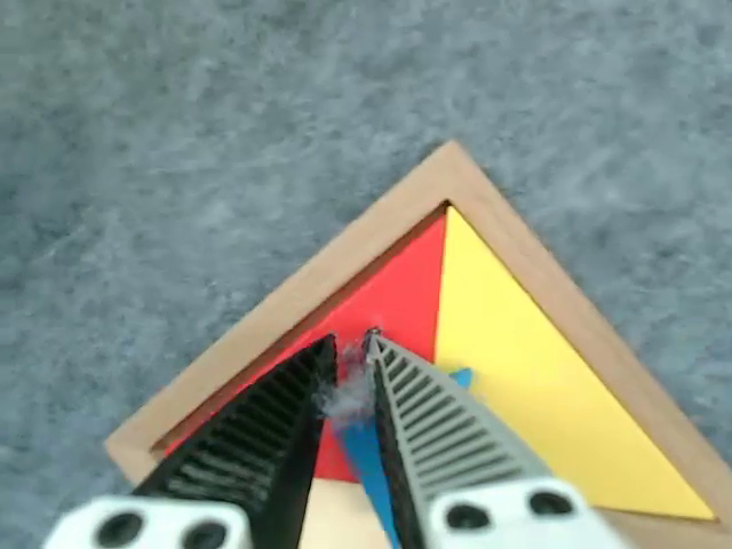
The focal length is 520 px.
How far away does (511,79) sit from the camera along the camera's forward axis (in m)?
0.122

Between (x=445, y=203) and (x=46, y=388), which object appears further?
(x=46, y=388)

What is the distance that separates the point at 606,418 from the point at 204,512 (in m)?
0.091

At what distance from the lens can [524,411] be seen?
0.121 m

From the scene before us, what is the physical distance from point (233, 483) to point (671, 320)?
0.105 m

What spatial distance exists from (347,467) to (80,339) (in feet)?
0.269

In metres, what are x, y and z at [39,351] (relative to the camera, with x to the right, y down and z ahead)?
(-0.093, 0.022, 0.147)

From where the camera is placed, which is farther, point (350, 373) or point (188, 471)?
point (350, 373)

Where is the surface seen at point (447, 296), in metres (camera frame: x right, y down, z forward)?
(0.019, 0.006, 0.121)

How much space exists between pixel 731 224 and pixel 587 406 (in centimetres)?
5.3

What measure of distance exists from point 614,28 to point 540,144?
3.0 cm

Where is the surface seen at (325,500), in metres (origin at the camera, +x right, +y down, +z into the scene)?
(-0.011, 0.060, 0.137)

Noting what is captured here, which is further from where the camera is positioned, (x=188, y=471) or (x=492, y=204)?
(x=492, y=204)

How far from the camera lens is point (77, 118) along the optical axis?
0.450 ft

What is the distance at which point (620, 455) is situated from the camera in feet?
0.393

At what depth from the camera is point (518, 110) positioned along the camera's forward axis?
123mm

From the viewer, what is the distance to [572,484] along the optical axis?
12.2 cm

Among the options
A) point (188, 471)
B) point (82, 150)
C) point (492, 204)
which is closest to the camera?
point (188, 471)

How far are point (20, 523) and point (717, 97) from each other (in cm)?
22.0

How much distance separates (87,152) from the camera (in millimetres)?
138

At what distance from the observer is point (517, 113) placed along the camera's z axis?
4.84 inches

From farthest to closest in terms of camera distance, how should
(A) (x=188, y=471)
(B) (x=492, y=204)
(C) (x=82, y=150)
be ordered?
(C) (x=82, y=150)
(B) (x=492, y=204)
(A) (x=188, y=471)

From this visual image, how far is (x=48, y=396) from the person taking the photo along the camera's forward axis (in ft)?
0.487
